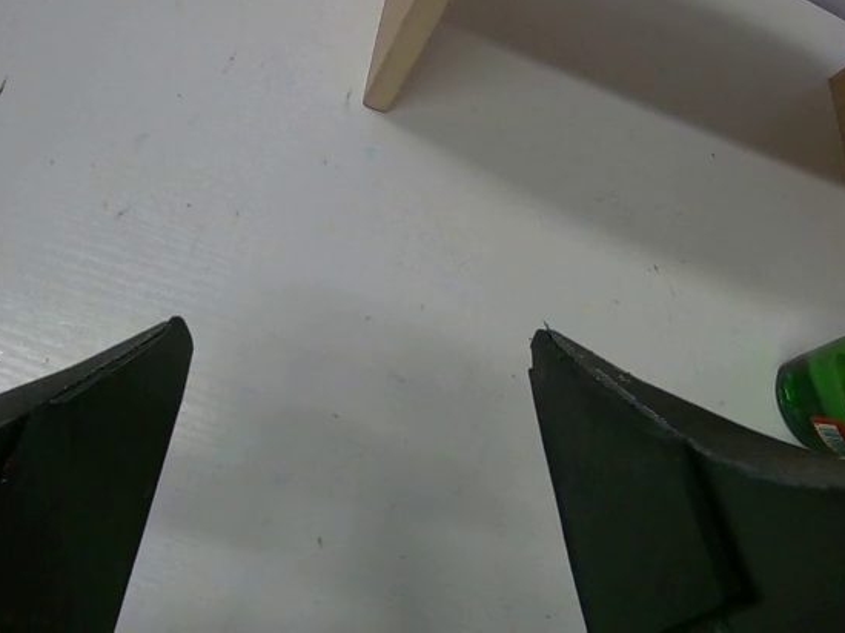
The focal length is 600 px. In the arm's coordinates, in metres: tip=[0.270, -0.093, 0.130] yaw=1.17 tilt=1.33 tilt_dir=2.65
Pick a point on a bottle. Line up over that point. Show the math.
Bottle: at (825, 386)
Where the gripper would land: (269, 421)
Error right in the image ≈ 0.293 m
Error up in the image ≈ 0.035 m
Image right, in the arm's axes = (cos(yaw), sin(yaw)) = (cos(1.17), sin(1.17)) = (0.390, 0.921)
Image up, in the arm's axes = (-sin(yaw), cos(yaw)) = (-0.921, 0.390)
Move = error right × image right + error up × image up = 0.293 × (0.390, 0.921) + 0.035 × (-0.921, 0.390) = (0.082, 0.284) m
Target = tip + move = (0.270, -0.093) + (0.082, 0.284) = (0.352, 0.191) m
Distance to move = √(0.082² + 0.284²) = 0.296 m
Already lined up (within 0.02 m)? 0.296 ≥ 0.02, so no
